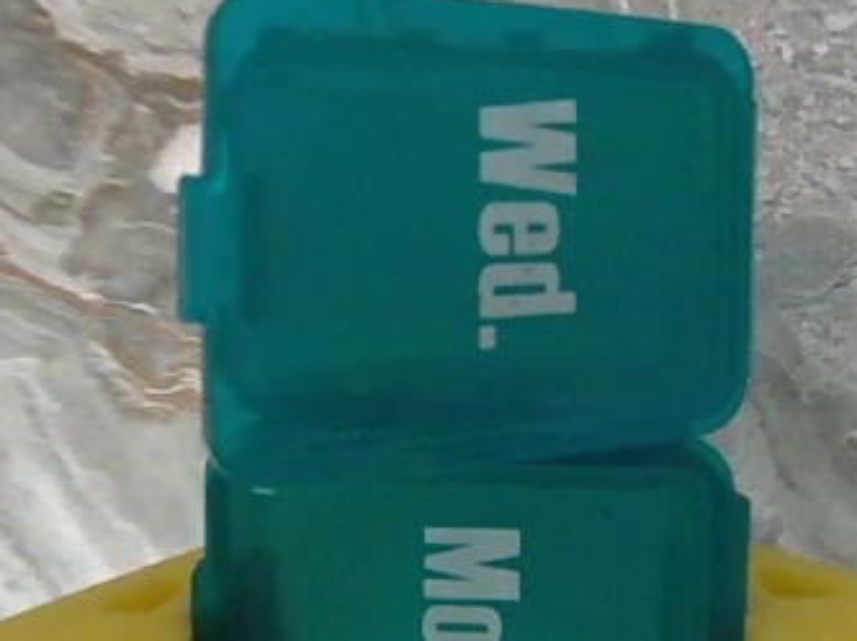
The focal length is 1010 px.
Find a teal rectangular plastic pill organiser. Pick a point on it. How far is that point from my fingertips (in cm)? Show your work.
Where the fingertips would meet: pixel (467, 595), depth ≈ 9.3 cm
Teal rectangular plastic pill organiser: pixel (495, 637), depth ≈ 7.1 cm
Forward = object depth − fingertip depth = 7.1 − 9.3 = -2.2 cm
Right of the fingertips ≈ 0.2 cm
Down from the fingertips ≈ -0.5 cm
Total distance = √(forward² + right² + down²) = √((-2.2)² + 0.2² + (-0.5)²) = 2.3 cm
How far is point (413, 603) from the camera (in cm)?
7.1
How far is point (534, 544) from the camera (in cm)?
7.1
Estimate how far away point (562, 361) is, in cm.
7.0
